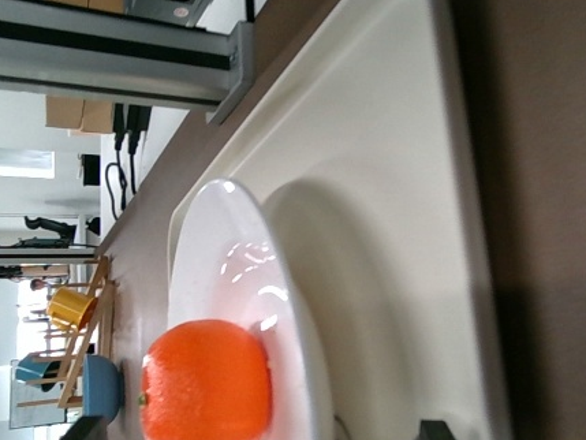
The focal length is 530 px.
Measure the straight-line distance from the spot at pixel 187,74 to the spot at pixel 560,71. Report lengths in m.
~0.251 metres
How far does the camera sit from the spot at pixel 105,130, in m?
~1.110 metres
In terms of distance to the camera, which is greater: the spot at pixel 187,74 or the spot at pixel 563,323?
the spot at pixel 187,74
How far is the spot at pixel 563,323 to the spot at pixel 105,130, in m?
~1.105 metres
